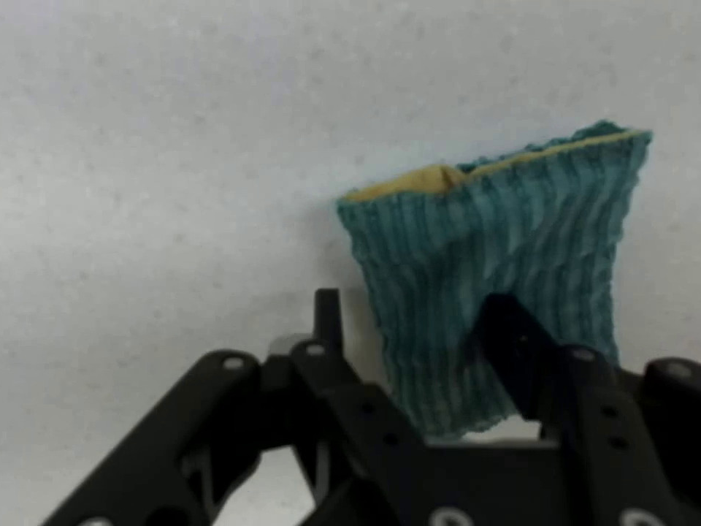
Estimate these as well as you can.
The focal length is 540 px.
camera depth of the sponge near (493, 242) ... 14.7 cm.
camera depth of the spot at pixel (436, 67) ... 15.0 cm.
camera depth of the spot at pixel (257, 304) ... 18.6 cm.
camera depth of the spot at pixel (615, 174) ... 14.3 cm.
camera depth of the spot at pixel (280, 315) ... 18.9 cm.
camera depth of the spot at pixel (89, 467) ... 22.4 cm.
